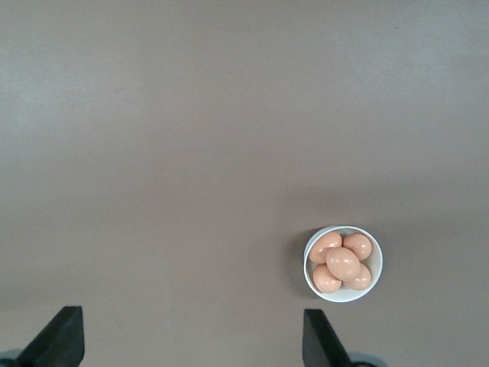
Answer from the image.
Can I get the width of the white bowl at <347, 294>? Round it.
11 centimeters

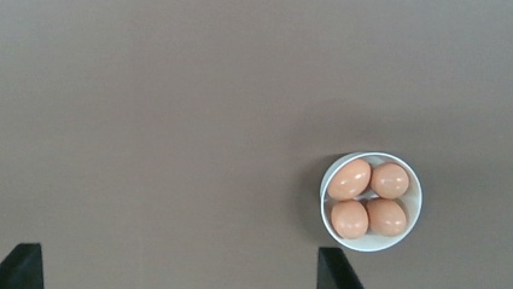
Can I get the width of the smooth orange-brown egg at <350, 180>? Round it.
4 centimeters

